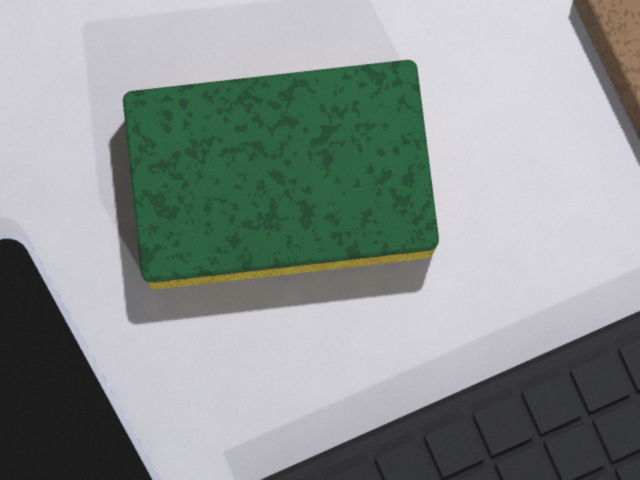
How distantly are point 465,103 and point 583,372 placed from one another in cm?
11.0

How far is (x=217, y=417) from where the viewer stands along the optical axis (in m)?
0.673

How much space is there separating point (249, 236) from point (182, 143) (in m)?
0.041

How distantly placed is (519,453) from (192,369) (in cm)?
12.2

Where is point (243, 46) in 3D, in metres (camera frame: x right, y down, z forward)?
(-0.029, -0.072, 0.692)

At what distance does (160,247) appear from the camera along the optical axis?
652 millimetres

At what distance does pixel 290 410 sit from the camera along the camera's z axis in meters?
0.674

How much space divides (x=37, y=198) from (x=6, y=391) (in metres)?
0.072

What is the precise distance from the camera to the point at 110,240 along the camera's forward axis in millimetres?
682

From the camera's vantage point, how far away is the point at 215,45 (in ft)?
2.269

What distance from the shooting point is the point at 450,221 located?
0.683 m

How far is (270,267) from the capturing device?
65.2 cm

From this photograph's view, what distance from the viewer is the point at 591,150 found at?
0.687 meters

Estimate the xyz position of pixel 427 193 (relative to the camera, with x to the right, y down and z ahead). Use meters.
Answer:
(0.038, -0.016, 0.655)

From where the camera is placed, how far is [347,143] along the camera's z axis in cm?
65.7

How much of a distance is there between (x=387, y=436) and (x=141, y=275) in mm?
104

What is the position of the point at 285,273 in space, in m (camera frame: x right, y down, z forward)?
(-0.013, 0.012, 0.674)

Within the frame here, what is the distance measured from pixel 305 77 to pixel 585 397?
151 millimetres
